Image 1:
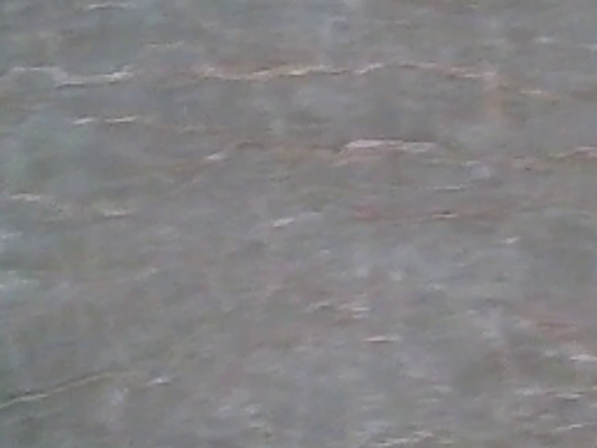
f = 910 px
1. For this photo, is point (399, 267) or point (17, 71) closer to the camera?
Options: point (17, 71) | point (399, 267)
point (399, 267)
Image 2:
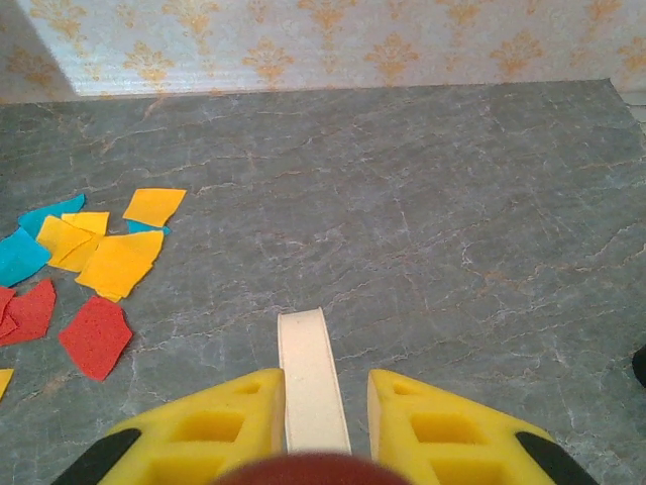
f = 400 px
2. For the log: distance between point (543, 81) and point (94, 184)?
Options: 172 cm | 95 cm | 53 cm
53 cm
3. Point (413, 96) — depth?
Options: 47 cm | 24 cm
47 cm
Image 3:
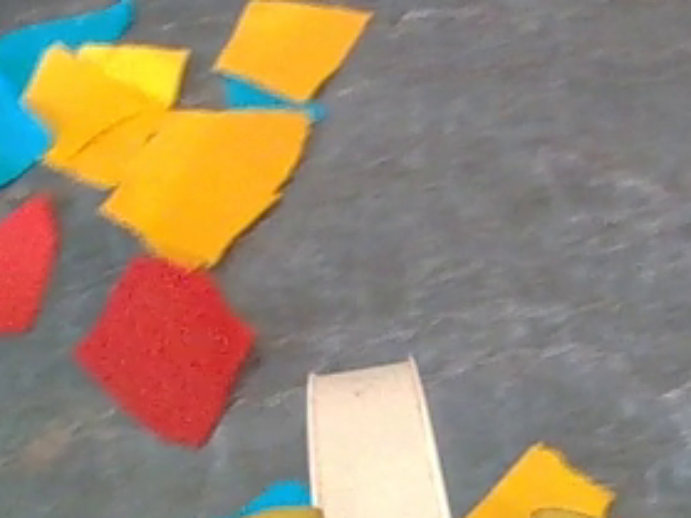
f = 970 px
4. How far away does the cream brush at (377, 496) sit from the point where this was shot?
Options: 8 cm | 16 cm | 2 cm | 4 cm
16 cm
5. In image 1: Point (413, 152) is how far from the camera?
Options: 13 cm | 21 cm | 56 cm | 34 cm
34 cm
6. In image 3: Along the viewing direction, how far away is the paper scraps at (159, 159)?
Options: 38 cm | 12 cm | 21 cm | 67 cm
38 cm
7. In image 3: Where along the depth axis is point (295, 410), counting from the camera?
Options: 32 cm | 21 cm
32 cm
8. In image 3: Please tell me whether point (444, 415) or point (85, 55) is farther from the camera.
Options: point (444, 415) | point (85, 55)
point (85, 55)
